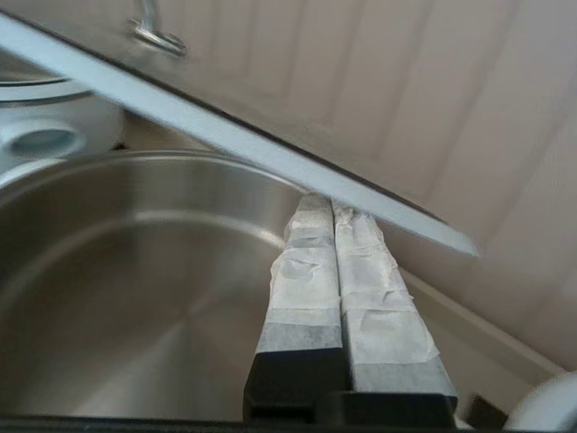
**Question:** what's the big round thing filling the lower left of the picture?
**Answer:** a stainless steel pot

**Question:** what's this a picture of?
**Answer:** a close-up from a gripper with two tape-wrapped fingers at the white edge of a flat panel-like piece, next to a big shiny metal pot.

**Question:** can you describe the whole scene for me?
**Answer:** a gripper with fingers wrapped in pale tape reaches up from the bottom, its tips at a white-edged flat piece that slants across the view. an empty-looking steel pot sits on the left, with a white object with an oval loop behind it. the background is a pale surface with vertical lines, and the picture is a bit blurry.

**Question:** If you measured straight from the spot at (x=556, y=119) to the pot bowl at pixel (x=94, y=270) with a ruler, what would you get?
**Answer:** 43.6 cm

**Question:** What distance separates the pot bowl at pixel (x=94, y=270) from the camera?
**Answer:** 36.6 cm

